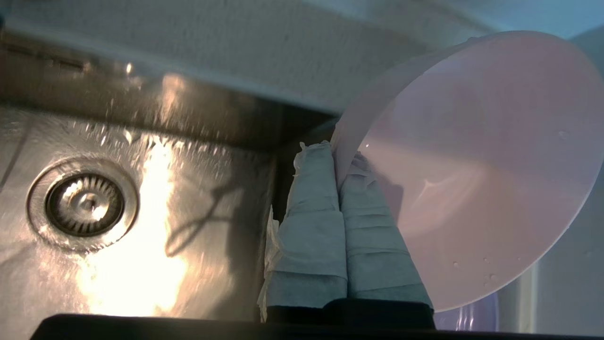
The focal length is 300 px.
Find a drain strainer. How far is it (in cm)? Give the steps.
Location: (82, 199)
Opposite edges: (80, 249), (84, 158)
Span in pixels = sqrt((84 - 80)^2 + (249 - 158)^2) = 91 px
True span ≈ 11.7 cm
Depth = focal length * true span / span in pixels = 300 * 11.7 / 91 = 38.6 cm
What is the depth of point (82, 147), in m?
0.39
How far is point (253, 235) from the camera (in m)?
0.46
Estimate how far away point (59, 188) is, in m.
0.38
